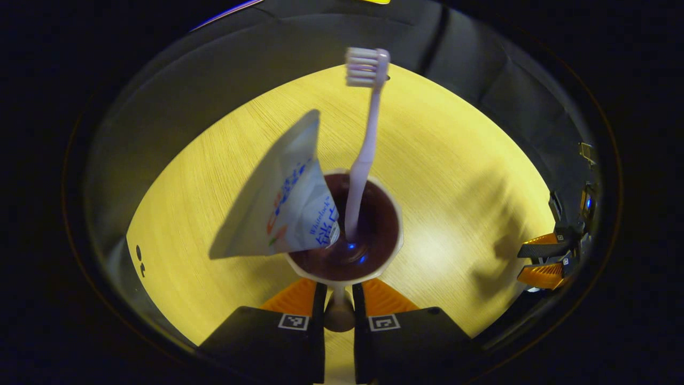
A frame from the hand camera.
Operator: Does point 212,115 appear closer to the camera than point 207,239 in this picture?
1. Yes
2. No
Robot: 2.
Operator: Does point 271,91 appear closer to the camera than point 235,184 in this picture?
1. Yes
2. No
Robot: 2.
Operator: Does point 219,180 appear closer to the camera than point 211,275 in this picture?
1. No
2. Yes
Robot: 1.
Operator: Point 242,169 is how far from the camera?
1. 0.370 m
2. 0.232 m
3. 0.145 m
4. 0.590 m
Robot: 2.
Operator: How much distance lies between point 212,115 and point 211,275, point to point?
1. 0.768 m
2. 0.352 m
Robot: 2.
